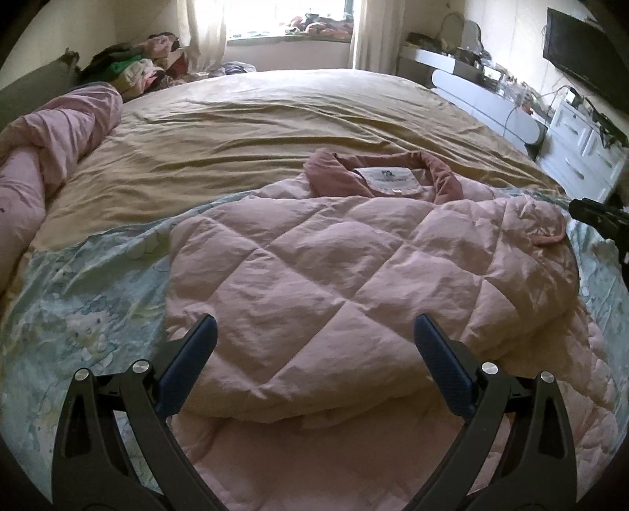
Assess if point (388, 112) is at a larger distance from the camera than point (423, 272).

Yes

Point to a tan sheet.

(275, 130)

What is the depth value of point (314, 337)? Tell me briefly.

Approximately 14.0cm.

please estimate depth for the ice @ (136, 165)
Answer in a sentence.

I can't tell, because I don't see any ice.

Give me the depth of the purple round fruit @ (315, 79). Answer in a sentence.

The camera can't see the purple round fruit from here.

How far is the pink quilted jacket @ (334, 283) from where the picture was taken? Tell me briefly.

About 16.3cm.

